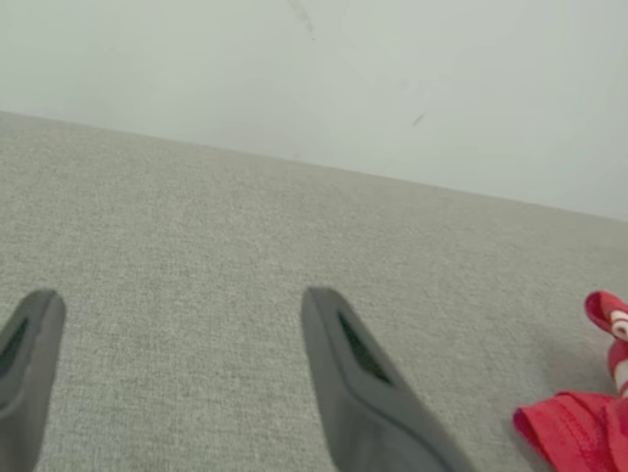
What is the true 3D distance from the spot at pixel (112, 78) to the spot at pixel (35, 204)? Measure in cm. Reply in plain English.
Straight-line distance, the spot at pixel (112, 78) to the spot at pixel (35, 204): 35.2 cm.
Tell me how far it is between the spot at pixel (52, 245) and the spot at pixel (118, 252). Measure in cm. Answer in a sentence.
The distance separating the spot at pixel (52, 245) and the spot at pixel (118, 252) is roughly 3.2 cm.
Find the distance between the spot at pixel (112, 78) and the camera. Measure in cm. Answer in a sentence.
The spot at pixel (112, 78) lies at roughly 60.5 cm from the camera.
How much distance separates the camera from the spot at pixel (248, 344)? Measure in cm. Answer in a sentence.
Along the camera's viewing axis, the spot at pixel (248, 344) is 25.5 cm out.
I want to know how far the spot at pixel (35, 204) is from the camera. Measure in cm. Answer in a sentence.
The distance from the camera to the spot at pixel (35, 204) is 29.5 cm.
Distance, the spot at pixel (614, 130) to the spot at pixel (248, 344)? Measure in cm. Answer in a sentence.
The actual distance between the spot at pixel (614, 130) and the spot at pixel (248, 344) is close to 66.3 cm.
How far off is the spot at pixel (118, 252) from whoever took this picture? Measure in cm. Answer in a sentence.
Measured from the camera, the spot at pixel (118, 252) is 28.1 cm away.
